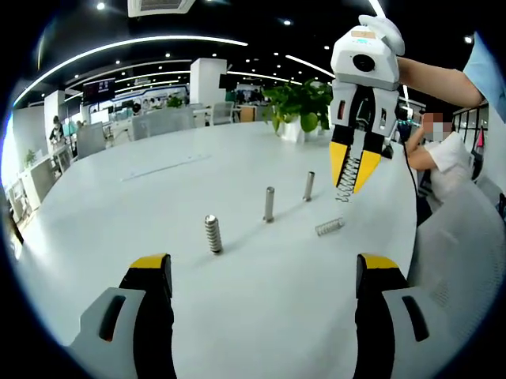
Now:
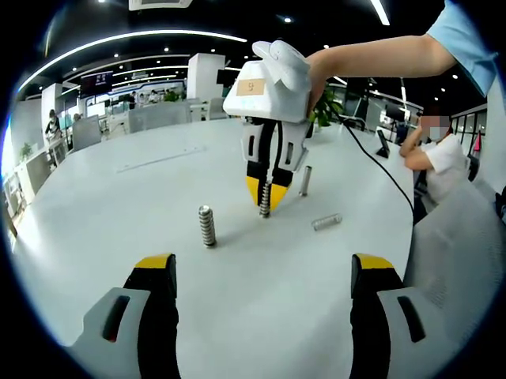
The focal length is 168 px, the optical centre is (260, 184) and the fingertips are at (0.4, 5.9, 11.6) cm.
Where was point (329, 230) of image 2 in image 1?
[333, 234]
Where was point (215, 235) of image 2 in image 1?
[221, 243]
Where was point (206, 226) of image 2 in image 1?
[212, 234]
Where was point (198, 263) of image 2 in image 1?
[205, 269]
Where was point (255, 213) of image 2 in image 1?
[259, 219]
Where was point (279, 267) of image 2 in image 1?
[283, 271]
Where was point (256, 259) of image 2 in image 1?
[260, 264]
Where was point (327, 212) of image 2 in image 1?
[330, 217]
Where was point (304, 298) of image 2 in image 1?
[309, 300]
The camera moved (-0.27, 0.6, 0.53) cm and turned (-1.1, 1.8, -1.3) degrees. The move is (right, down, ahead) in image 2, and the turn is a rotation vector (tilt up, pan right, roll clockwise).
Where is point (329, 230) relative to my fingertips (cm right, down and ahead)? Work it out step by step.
In image 1: (333, 234)
Lens distortion: small
Corrected for the turn = (333, 234) rotated by (1.1, -1.8, 1.3) degrees = (325, 231)
Disparity in x = 325 - 329 = -4 px, too small to triangulate
Depth by eye ≈ 23.1 cm
Right of the camera ≈ 10.5 cm
Down from the camera ≈ 6.9 cm
Offset = (right, down, depth) - fingertips = (10.5, 6.9, 23.1) - (0.4, 5.9, 11.6) = (10.1, 1.0, 11.5) cm
Is that point where the fingertips would close? no
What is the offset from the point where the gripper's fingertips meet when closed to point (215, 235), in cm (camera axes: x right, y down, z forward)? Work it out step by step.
In image 1: (221, 243)
Lens distortion: small
Corrected for the turn = (221, 243) rotated by (1.1, -1.8, 1.3) degrees = (214, 239)
Disparity in y = 239 - 235 = 4 px, too small to triangulate
Depth by eye ≈ 19.3 cm
Right of the camera ≈ -5.4 cm
Down from the camera ≈ 6.2 cm
Offset = (right, down, depth) - fingertips = (-5.4, 6.2, 19.3) - (0.4, 5.9, 11.6) = (-5.8, 0.3, 7.7) cm
Is that point where the fingertips would close? no
